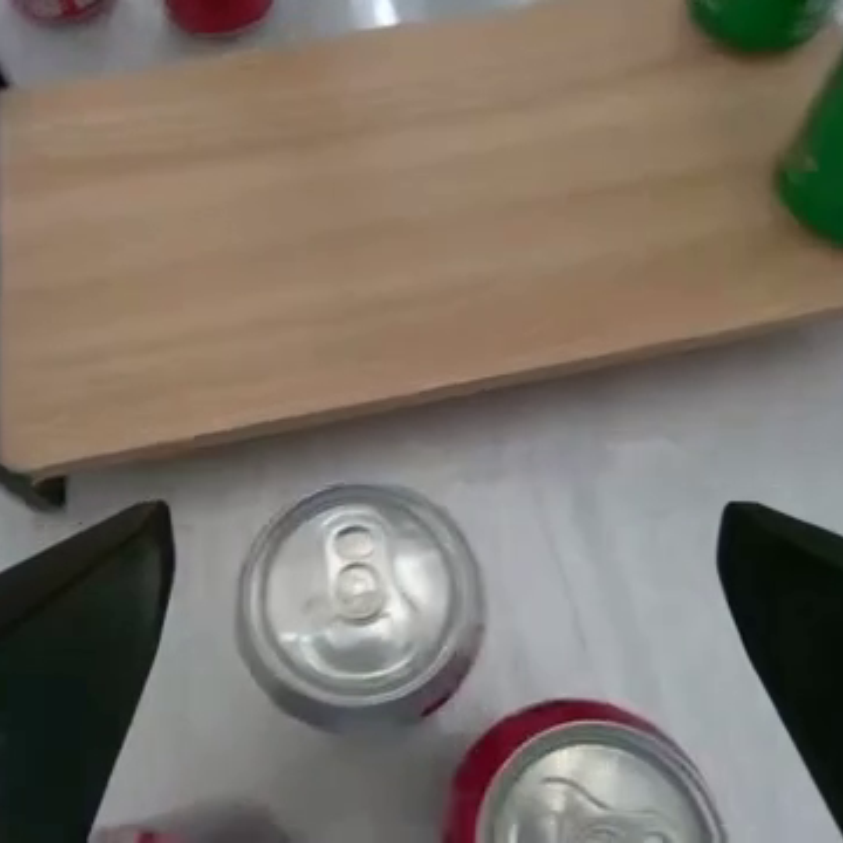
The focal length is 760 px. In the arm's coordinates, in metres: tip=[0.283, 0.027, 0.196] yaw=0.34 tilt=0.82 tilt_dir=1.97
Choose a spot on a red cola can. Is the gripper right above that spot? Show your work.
Red cola can: at (572, 773)
Going straight down, the gripper lands at: (437, 644)
Gap right in the picture ≈ 0.030 m
Gap up in the picture ≈ -0.027 m
Picture right, in the arm's axes = (cos(yaw), sin(yaw)) = (cos(0.34), sin(0.34)) = (0.943, 0.333)
Picture up, in the arm's axes = (-sin(yaw), cos(yaw)) = (-0.333, 0.943)
Move = gap right · picture right + gap up · picture up = 0.030 · (0.943, 0.333) + (-0.027) · (-0.333, 0.943) = (0.037, -0.015) m
Target = tip + move = (0.283, 0.027) + (0.037, -0.015) = (0.320, 0.012) m
Distance to move = √(0.037² + (-0.015)²) = 0.040 m
Lined up (within 0.02 m)? 0.040 ≥ 0.02, so no
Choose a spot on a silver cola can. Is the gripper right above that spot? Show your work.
Silver cola can: at (364, 600)
Going straight down, the gripper lands at: (437, 644)
Gap right in the picture ≈ -0.018 m
Gap up in the picture ≈ 0.010 m
Picture right, in the arm's axes = (cos(yaw), sin(yaw)) = (cos(0.34), sin(0.34)) = (0.943, 0.333)
Picture up, in the arm's axes = (-sin(yaw), cos(yaw)) = (-0.333, 0.943)
Move = gap right · picture right + gap up · picture up = -0.018 · (0.943, 0.333) + 0.010 · (-0.333, 0.943) = (-0.020, 0.003) m
Target = tip + move = (0.283, 0.027) + (-0.020, 0.003) = (0.263, 0.030) m
Distance to move = √((-0.020)² + 0.003²) = 0.02022 m
Lined up (within 0.02 m)? 0.02022 ≥ 0.02, so no
